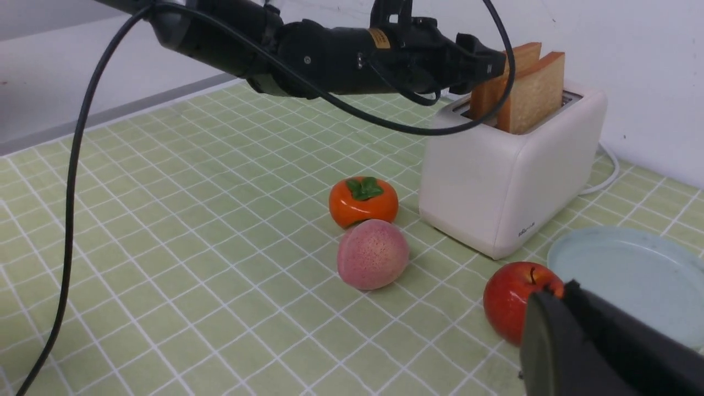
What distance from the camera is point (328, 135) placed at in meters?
0.858

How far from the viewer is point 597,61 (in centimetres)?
76.2

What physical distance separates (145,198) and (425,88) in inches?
17.88

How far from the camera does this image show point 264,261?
1.961ft

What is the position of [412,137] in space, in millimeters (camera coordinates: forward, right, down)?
(844, 84, -117)

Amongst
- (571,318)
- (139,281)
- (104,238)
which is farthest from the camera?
(104,238)

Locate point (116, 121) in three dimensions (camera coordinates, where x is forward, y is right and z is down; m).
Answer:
(0.915, -0.449, -0.157)

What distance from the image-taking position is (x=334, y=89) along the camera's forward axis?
0.413 metres

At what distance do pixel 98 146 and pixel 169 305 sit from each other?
0.430 m

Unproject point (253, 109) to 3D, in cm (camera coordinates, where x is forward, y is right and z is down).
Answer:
(94.8, -20.7, -18.6)

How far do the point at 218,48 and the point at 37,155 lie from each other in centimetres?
61.8

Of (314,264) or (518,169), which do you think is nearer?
(518,169)

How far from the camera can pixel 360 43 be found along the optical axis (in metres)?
0.412

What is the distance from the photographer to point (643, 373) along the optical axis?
0.081 m

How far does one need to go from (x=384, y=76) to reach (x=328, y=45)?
0.056 meters

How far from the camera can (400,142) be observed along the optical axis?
2.723 feet

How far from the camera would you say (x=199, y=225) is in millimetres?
656

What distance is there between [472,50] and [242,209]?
38.3 cm

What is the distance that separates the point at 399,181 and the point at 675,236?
1.192 ft

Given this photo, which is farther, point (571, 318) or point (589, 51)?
point (589, 51)

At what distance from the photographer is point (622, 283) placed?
1.827 ft

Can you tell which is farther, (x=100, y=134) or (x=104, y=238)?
(x=100, y=134)

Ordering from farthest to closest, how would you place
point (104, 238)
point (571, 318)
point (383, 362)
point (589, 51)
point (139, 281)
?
point (589, 51), point (104, 238), point (139, 281), point (383, 362), point (571, 318)
